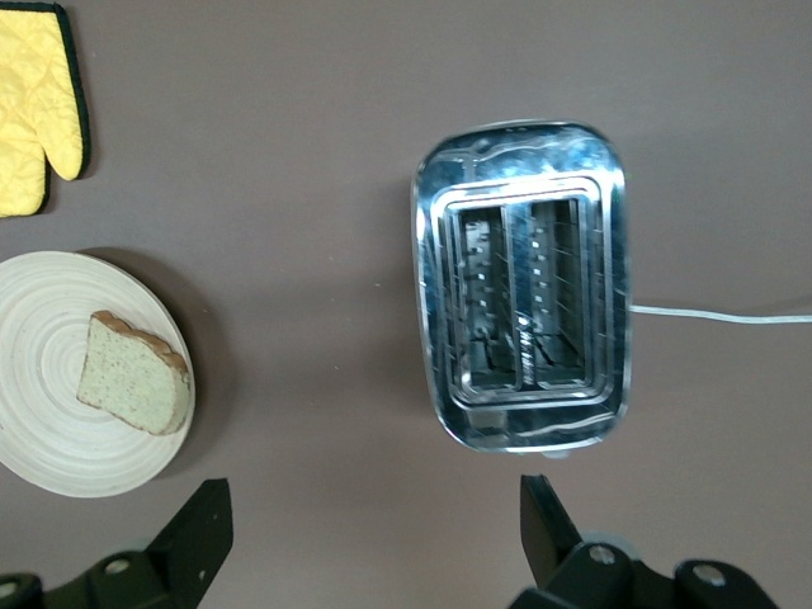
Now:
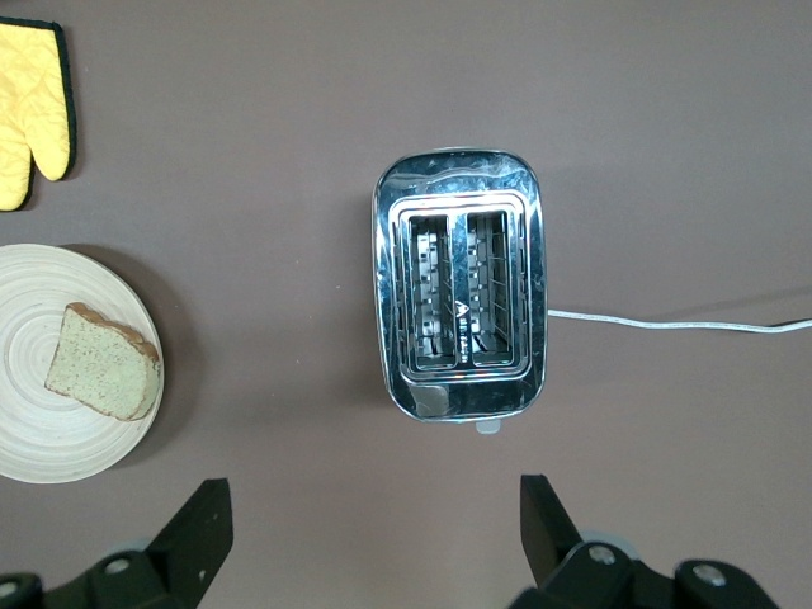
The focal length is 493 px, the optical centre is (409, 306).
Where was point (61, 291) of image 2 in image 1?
[85, 299]
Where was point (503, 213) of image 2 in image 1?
[572, 200]
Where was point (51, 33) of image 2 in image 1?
[53, 16]
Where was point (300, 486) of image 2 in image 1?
[344, 501]
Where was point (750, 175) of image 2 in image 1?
out of view
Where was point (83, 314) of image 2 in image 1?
[108, 323]
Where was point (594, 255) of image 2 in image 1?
[679, 239]
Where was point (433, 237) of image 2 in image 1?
[484, 227]
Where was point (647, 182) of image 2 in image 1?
[748, 146]
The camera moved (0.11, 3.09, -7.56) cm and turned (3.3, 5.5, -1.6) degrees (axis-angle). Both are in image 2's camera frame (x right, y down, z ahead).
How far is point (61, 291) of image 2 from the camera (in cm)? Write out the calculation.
Match in image 1: (85, 299)
Lens distortion: small
Corrected for the turn = (85, 299) rotated by (-3.3, -5.5, 1.6) degrees = (12, 318)
Disparity in x = 12 - 61 = -49 px
Pixels from centre = 12 - 409 = -397 px
Depth = (focal length * move right - pixels from centre * move ahead) / disparity = (493 * 0.11 - (-397) * (-7.56)) / (-49) = (54.23 - 3001.32) / (-49) = -2947.09 / (-49) = 60.1 cm
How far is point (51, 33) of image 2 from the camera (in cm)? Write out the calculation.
Match in image 1: (53, 16)
Lens distortion: small
Corrected for the turn = (53, 16) rotated by (-3.3, -5.5, 1.6) degrees = (-2, 22)
Disparity in x = -2 - 51 = -53 px
Pixels from centre = -2 - 409 = -411 px
Depth = (focal length * move right - pixels from centre * move ahead) / disparity = (493 * 0.11 - (-411) * (-7.56)) / (-53) = (54.23 - 3107.16) / (-53) = -3052.93 / (-53) = 57.6 cm
